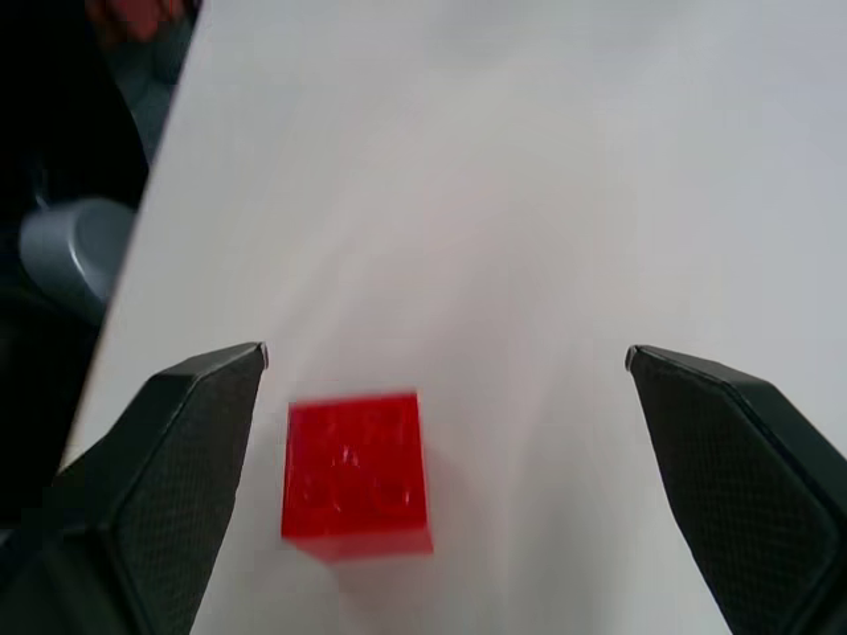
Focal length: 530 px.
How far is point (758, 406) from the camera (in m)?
0.068
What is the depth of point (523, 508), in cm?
13.1
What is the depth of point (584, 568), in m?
0.118
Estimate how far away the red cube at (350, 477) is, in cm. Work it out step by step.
True size ~ 3.0 cm
Endpoints: (284, 482), (423, 472)
Size in pixels = sqrt((423 - 284)**2 + (482 - 472)**2) = 139 px
Depth = focal length * true size / size in pixels = 530 * 3.0 / 139 = 11.4 cm
